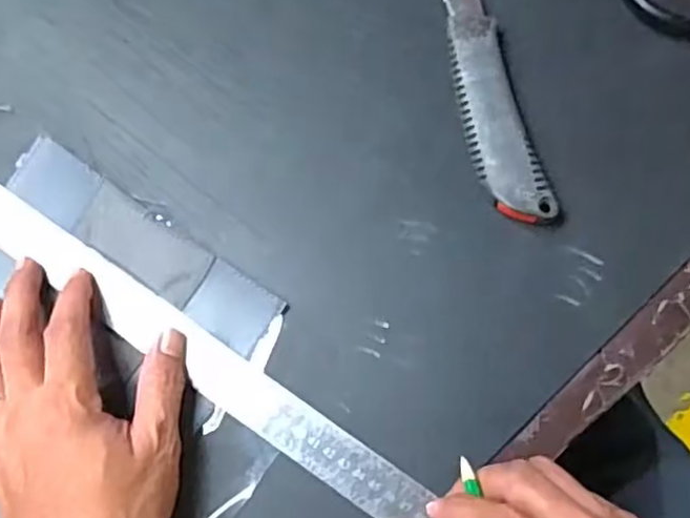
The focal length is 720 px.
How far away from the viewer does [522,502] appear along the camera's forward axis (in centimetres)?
31.5

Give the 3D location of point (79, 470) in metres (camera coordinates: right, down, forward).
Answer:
(-0.123, 0.101, 0.341)

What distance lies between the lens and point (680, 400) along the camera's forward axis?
110.1 cm

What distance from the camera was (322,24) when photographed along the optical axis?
1.476 ft

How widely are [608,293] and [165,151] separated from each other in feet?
0.87

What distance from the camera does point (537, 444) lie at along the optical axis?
370 millimetres

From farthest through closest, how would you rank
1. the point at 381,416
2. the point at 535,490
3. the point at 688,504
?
the point at 688,504
the point at 381,416
the point at 535,490

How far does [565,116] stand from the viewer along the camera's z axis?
419 millimetres

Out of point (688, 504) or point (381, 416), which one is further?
point (688, 504)

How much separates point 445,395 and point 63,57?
0.30m

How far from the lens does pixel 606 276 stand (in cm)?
39.0

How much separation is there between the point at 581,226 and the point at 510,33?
124 millimetres

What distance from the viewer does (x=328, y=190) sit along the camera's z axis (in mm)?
420

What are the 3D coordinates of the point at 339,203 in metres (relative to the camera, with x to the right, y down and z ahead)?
(-0.001, -0.030, 0.417)

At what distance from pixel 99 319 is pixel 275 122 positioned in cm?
15.1

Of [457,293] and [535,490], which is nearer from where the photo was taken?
[535,490]

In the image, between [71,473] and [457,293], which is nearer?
[71,473]

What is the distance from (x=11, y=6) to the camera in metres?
0.47

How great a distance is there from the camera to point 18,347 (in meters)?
0.38

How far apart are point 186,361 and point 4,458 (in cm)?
9.8

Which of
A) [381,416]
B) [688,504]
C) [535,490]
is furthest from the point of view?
[688,504]

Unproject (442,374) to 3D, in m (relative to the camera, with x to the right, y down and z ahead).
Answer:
(0.055, 0.065, 0.387)

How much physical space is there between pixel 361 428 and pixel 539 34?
0.25 meters
